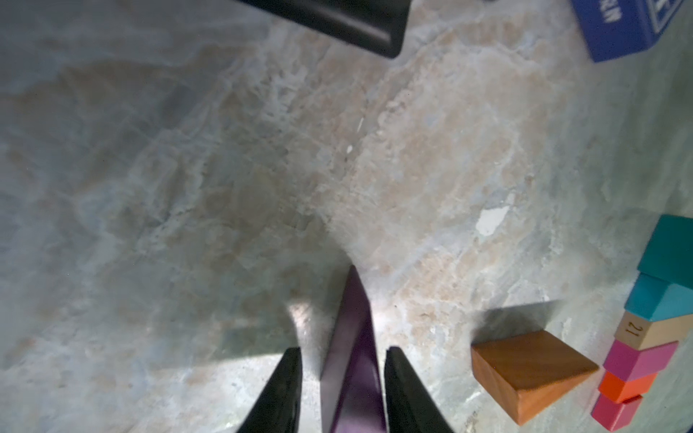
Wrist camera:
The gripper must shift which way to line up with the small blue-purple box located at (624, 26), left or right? right
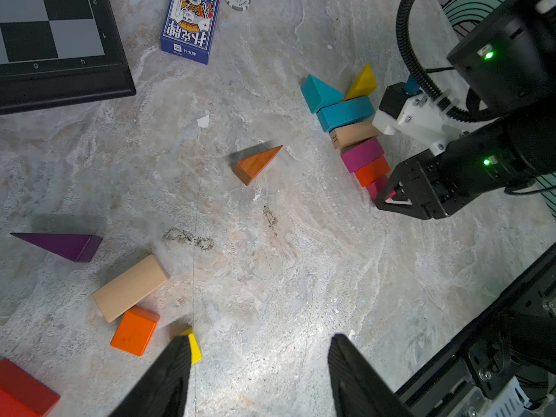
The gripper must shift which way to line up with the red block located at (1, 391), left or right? left
